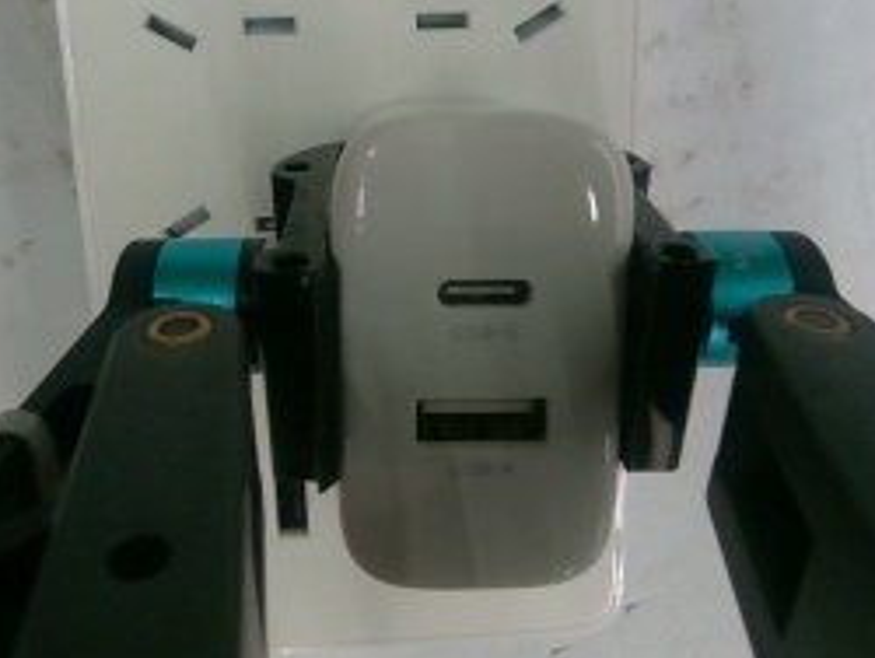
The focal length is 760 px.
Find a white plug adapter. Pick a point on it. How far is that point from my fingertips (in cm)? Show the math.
Where the fingertips would meet: pixel (451, 292), depth ~ 11.2 cm
White plug adapter: pixel (481, 197), depth ~ 8.8 cm
Forward = object depth - fingertip depth = 8.8 - 11.2 = -2.4 cm
Right of the fingertips ~ 0.2 cm
Down from the fingertips ~ -1.2 cm
Straight-line distance = sqrt(forward**2 + right**2 + down**2) = sqrt((-2.4)**2 + 0.2**2 + (-1.2)**2) = 2.7 cm
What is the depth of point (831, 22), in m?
0.143
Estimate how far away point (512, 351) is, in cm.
9.1
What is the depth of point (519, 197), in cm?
8.8
